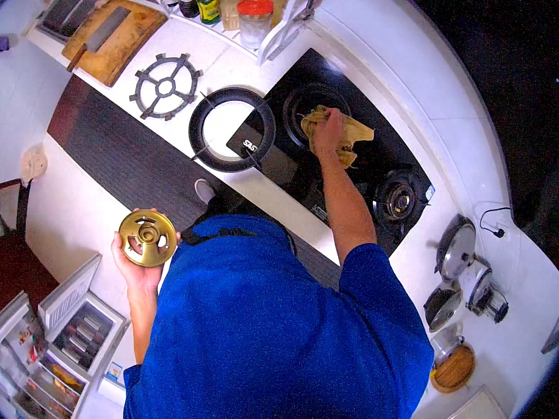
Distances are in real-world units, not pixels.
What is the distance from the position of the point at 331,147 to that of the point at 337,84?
25.7cm

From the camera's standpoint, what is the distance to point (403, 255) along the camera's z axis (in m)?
0.864

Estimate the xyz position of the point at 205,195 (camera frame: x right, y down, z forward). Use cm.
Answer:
(-48.1, -9.5, 134.8)

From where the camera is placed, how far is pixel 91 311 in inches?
47.43

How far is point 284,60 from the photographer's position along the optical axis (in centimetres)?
54.6

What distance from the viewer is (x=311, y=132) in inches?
22.94

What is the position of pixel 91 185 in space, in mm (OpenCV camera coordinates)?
(-1440, -186, 1170)

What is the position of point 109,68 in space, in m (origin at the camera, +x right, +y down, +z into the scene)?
(-0.541, -0.471, 0.416)

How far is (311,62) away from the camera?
56.2 centimetres

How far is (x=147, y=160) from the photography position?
3.954 feet

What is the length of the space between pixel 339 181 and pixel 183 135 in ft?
1.494

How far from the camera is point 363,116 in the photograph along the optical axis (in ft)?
2.106

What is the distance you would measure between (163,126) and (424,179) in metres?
0.962

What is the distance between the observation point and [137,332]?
30.9cm

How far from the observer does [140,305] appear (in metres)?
0.326

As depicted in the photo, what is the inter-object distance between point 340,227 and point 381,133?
455 mm
